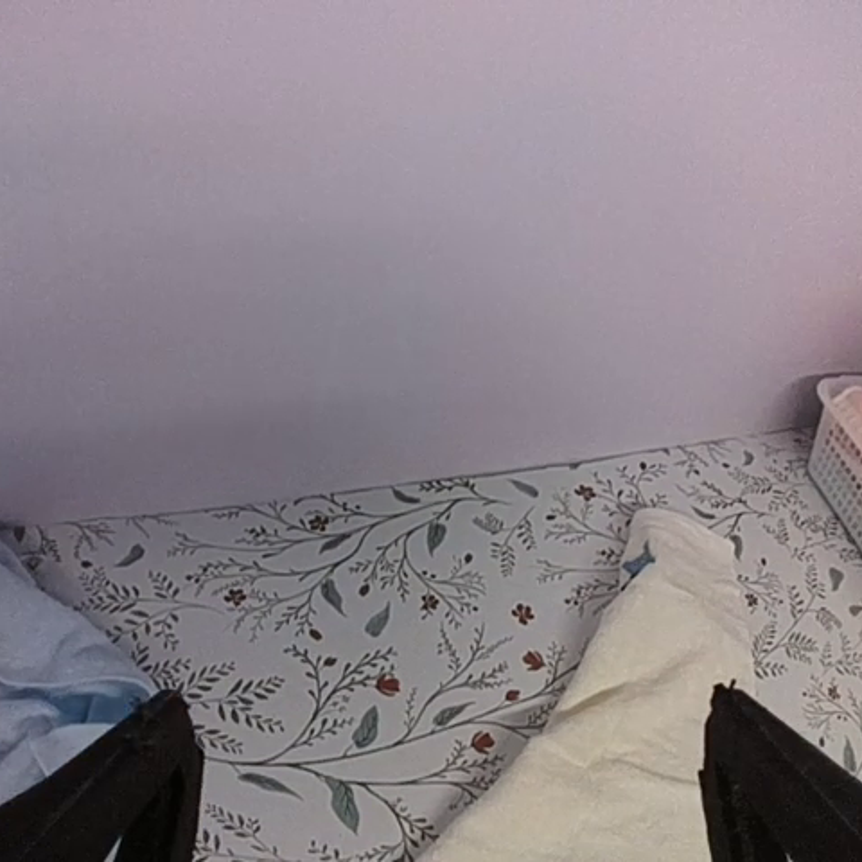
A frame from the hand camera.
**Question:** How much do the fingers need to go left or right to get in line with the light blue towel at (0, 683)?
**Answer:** 288 millimetres left

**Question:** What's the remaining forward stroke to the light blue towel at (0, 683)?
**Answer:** 132 millimetres

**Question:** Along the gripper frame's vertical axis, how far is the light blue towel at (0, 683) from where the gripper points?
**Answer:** 191 millimetres down

